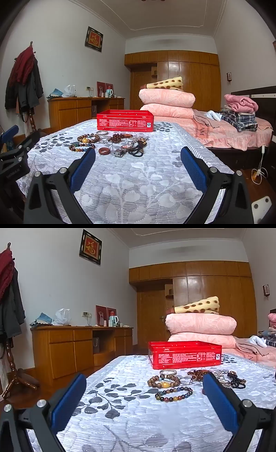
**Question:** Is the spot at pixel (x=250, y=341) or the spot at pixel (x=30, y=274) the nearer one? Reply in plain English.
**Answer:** The spot at pixel (x=250, y=341) is nearer.

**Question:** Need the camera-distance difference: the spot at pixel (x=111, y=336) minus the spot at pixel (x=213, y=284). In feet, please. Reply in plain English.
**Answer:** My estimate is -1.9 feet.

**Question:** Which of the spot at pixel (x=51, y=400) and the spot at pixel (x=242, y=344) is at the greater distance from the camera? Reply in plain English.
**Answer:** The spot at pixel (x=242, y=344) is farther.

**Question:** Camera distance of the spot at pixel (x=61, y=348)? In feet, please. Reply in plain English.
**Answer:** I'd estimate 5.0 feet.

